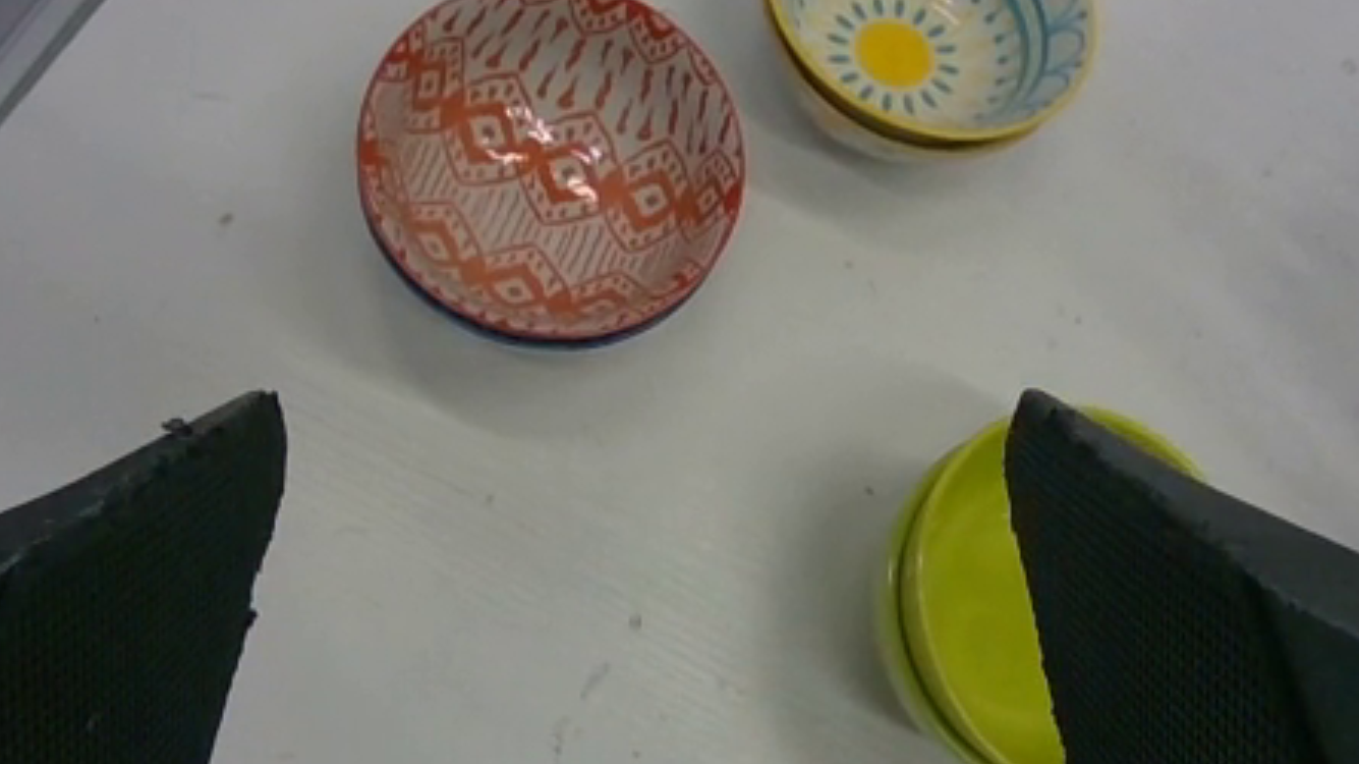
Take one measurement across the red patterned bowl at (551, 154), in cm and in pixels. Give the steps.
True size ≈ 11.8 cm
Edge pixels: (358, 160), (746, 160)
Size in pixels = 746 - 358 = 388 px
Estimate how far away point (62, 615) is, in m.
0.096
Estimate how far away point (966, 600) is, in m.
0.379
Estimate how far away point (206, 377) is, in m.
0.387
